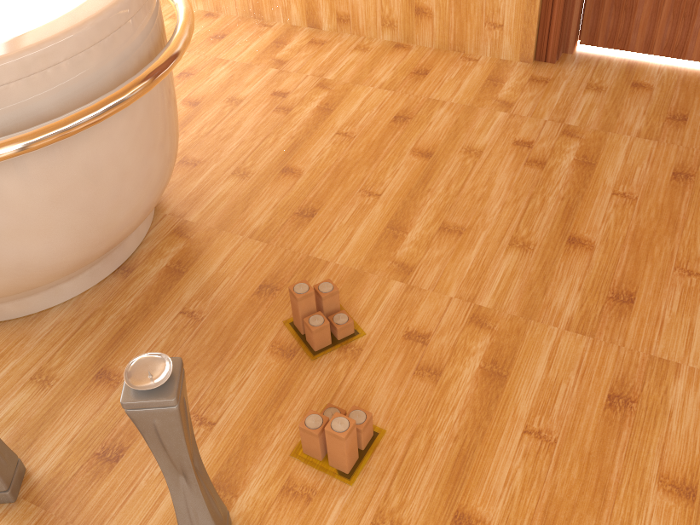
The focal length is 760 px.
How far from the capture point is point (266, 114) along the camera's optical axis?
2.45 metres

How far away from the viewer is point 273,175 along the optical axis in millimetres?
2191

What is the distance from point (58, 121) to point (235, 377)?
2.11ft

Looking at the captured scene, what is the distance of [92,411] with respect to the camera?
1.60 metres

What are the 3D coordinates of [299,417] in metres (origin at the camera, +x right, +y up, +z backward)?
(-0.10, -0.32, -1.56)

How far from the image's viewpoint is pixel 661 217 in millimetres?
1962

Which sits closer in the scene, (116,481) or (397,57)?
(116,481)

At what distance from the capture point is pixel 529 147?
2226 millimetres

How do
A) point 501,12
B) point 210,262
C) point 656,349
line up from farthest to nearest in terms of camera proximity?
point 501,12, point 210,262, point 656,349

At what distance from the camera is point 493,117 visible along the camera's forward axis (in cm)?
236

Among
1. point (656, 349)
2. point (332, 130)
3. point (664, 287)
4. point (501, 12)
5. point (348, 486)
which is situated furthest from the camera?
point (501, 12)

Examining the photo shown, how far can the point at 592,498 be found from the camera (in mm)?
1392

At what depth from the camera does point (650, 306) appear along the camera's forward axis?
174 cm

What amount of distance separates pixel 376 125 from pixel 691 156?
0.92m

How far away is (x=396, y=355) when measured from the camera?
1666mm

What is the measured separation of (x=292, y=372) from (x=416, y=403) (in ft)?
0.92

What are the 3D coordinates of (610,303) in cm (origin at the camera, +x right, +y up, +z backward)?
(60, -9, -175)

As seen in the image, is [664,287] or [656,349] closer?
[656,349]

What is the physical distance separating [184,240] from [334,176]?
47 centimetres

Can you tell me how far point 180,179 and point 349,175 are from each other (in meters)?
0.50

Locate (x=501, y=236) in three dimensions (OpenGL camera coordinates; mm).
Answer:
(388, 67, -1940)

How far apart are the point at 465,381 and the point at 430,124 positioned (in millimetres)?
1012

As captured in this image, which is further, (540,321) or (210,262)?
(210,262)
